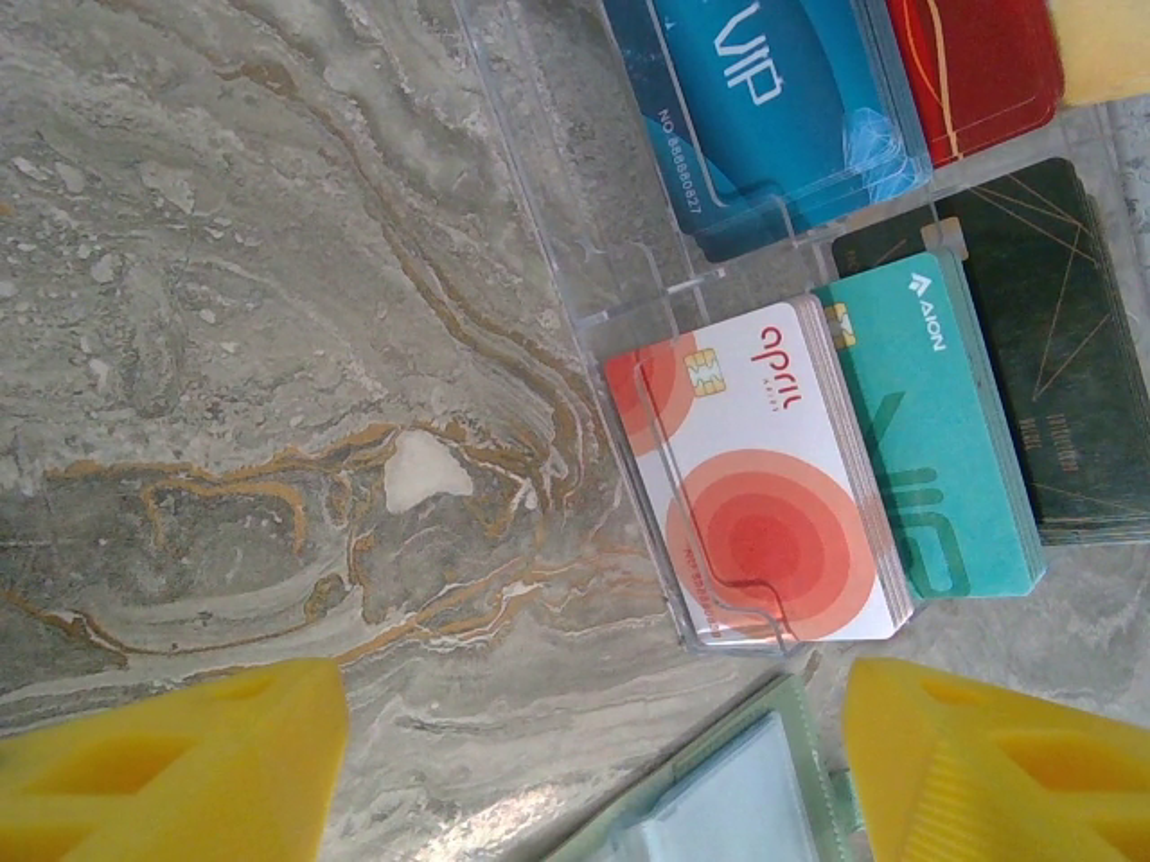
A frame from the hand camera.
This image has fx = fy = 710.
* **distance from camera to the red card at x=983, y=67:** 15 centimetres
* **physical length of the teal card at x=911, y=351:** 8 centimetres
